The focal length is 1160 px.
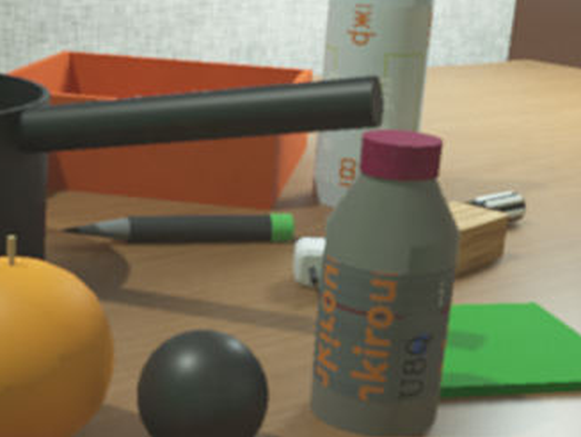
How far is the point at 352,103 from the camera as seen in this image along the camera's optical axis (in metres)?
0.49

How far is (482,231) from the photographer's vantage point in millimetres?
671

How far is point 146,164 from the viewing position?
2.515 feet

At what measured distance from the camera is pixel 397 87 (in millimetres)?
761

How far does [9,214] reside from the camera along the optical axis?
0.55 meters

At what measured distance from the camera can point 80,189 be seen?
0.78m

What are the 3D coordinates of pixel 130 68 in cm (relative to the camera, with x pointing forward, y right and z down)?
(96.1, -13.2, -12.3)

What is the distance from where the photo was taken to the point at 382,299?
17.02 inches

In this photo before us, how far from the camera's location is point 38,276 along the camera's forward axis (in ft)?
1.30

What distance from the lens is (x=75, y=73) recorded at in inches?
38.10
